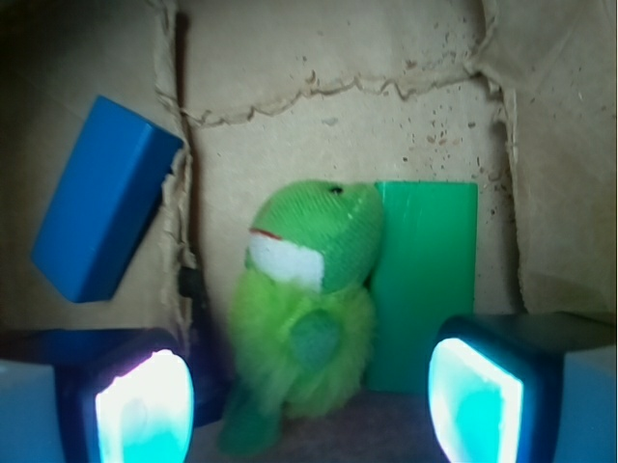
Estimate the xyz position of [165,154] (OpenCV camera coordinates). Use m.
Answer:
(-0.040, -0.025, 0.098)

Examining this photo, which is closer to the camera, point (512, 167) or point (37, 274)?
point (512, 167)

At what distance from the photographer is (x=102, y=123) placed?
0.097 m

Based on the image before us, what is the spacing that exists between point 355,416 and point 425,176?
0.256ft

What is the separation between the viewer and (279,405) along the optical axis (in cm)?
7.7

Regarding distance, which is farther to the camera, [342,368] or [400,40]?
[400,40]

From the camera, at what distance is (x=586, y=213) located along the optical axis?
0.085m

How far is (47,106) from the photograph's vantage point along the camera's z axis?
0.403 ft

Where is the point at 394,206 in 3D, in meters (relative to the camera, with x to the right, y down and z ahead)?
(0.029, -0.008, 0.090)

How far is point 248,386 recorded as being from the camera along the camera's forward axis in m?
0.079

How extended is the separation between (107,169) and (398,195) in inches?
3.46

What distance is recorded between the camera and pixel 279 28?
10.6cm

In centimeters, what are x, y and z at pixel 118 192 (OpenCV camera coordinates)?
(-5.3, -1.3, 9.5)

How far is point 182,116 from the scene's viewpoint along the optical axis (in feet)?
0.364

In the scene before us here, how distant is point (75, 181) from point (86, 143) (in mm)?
13

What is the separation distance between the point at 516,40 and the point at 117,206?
13.1 cm

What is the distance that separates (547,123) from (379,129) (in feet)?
0.162

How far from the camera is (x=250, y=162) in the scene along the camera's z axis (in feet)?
0.356

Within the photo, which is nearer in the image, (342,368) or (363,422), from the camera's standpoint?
(342,368)

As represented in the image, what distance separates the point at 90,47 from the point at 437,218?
5.67 inches

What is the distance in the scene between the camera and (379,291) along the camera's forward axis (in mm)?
89
